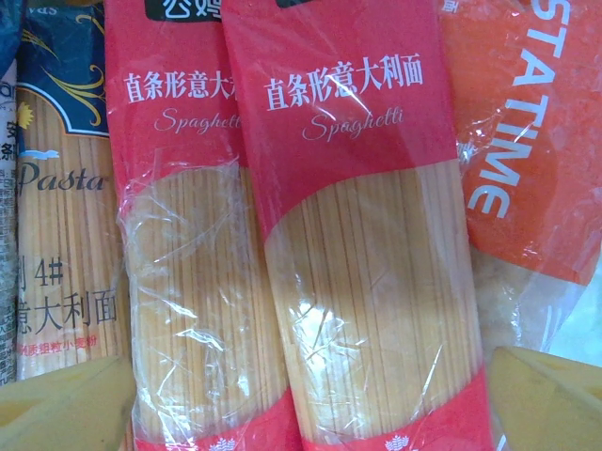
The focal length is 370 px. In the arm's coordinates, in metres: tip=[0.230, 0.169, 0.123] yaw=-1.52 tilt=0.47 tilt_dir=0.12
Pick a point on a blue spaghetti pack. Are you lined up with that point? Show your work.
Blue spaghetti pack: at (67, 188)
Spot straight below the gripper: (314, 319)
Gap right in the picture ≈ -0.105 m
Gap up in the picture ≈ 0.058 m
Picture right, in the arm's axes = (cos(yaw), sin(yaw)) = (cos(-1.52), sin(-1.52)) = (0.051, -0.999)
Picture up, in the arm's axes = (-sin(yaw), cos(yaw)) = (0.999, 0.051)
Move = gap right × picture right + gap up × picture up = -0.105 × (0.051, -0.999) + 0.058 × (0.999, 0.051) = (0.053, 0.108) m
New position = tip + move = (0.230, 0.169) + (0.053, 0.108) = (0.283, 0.277) m
Length of the move = √(0.053² + 0.108²) = 0.120 m
Lined up (within 0.02 m)? 0.120 ≥ 0.02, so no
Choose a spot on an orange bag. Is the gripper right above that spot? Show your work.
Orange bag: at (527, 141)
Spot straight below the gripper: (314, 319)
Gap right in the picture ≈ 0.091 m
Gap up in the picture ≈ 0.071 m
Picture right, in the arm's axes = (cos(yaw), sin(yaw)) = (cos(-1.52), sin(-1.52)) = (0.051, -0.999)
Picture up, in the arm's axes = (-sin(yaw), cos(yaw)) = (0.999, 0.051)
Move = gap right × picture right + gap up × picture up = 0.091 × (0.051, -0.999) + 0.071 × (0.999, 0.051) = (0.076, -0.087) m
New position = tip + move = (0.230, 0.169) + (0.076, -0.087) = (0.306, 0.082) m
Length of the move = √(0.076² + (-0.087)²) = 0.116 m
Lined up (within 0.02 m)? 0.116 ≥ 0.02, so no
